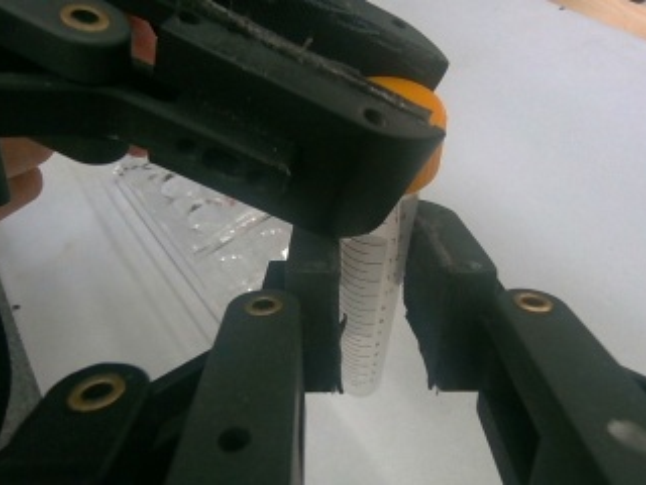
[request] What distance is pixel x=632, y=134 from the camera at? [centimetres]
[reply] 28.9 centimetres.
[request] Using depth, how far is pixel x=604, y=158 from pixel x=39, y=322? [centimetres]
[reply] 34.7 centimetres.
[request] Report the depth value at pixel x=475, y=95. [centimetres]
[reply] 32.6 centimetres.
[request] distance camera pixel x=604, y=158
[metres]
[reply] 0.277 metres.
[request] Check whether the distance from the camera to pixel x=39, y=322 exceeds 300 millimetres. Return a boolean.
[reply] False
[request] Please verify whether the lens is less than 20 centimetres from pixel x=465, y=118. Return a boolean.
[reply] False
